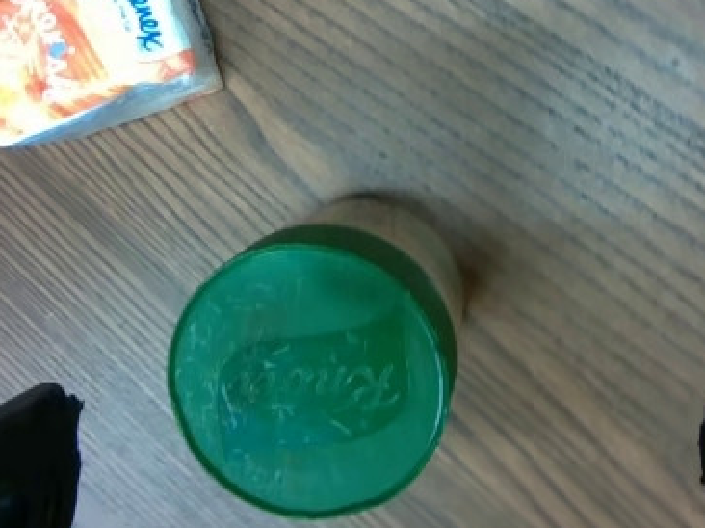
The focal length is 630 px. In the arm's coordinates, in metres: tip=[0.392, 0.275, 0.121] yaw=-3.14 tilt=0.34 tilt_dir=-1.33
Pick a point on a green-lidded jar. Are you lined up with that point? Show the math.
Green-lidded jar: pixel (314, 345)
Where the gripper would land: (419, 338)
Offset right in the image ≈ -0.023 m
Offset up in the image ≈ -0.002 m
Image right, in the arm's axes = (cos(yaw), sin(yaw)) = (cos(-3.14), sin(-3.14)) = (-1.000, -0.002)
Image up, in the arm's axes = (-sin(yaw), cos(yaw)) = (0.002, -1.000)
Move = offset right · image right + offset up · image up = -0.023 · (-1.000, -0.002) + (-0.002) · (0.002, -1.000) = (0.023, 0.002) m
Goal = tip + move = (0.392, 0.275) + (0.023, 0.002) = (0.415, 0.277) m
Length of the move = √(0.023² + 0.002²) = 0.023 m
Lined up (within 0.02 m)? 0.023 ≥ 0.02, so no
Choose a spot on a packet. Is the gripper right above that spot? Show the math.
Packet: pixel (87, 39)
Where the gripper would land: (419, 338)
Offset right in the image ≈ -0.109 m
Offset up in the image ≈ 0.071 m
Image right, in the arm's axes = (cos(yaw), sin(yaw)) = (cos(-3.14), sin(-3.14)) = (-1.000, -0.002)
Image up, in the arm's axes = (-sin(yaw), cos(yaw)) = (0.002, -1.000)
Move = offset right · image right + offset up · image up = -0.109 · (-1.000, -0.002) + 0.071 · (0.002, -1.000) = (0.109, -0.071) m
Goal = tip + move = (0.392, 0.275) + (0.109, -0.071) = (0.501, 0.204) m
Length of the move = √(0.109² + (-0.071)²) = 0.130 m
Lined up (within 0.02 m)? 0.130 ≥ 0.02, so no
